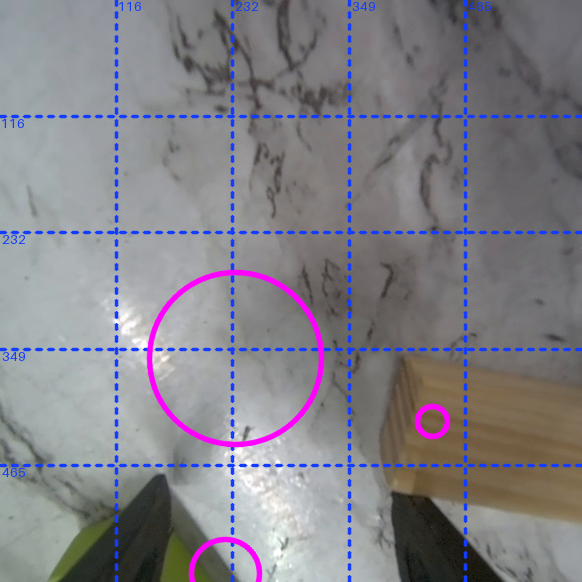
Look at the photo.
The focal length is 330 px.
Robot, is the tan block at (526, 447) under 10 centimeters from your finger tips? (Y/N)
Y
